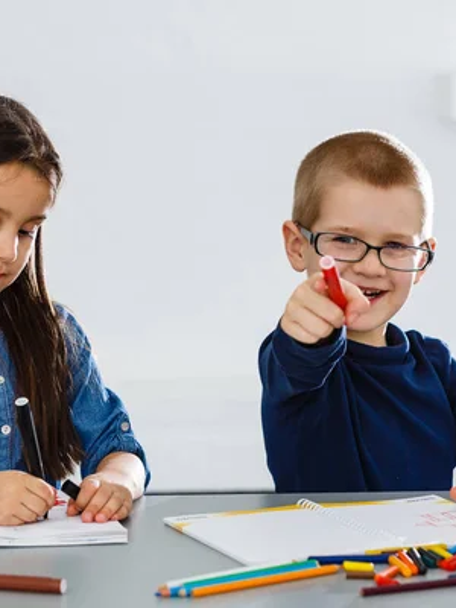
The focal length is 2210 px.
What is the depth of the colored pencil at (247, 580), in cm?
236.1
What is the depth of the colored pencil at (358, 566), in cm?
240.5
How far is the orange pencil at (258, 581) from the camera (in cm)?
236.6
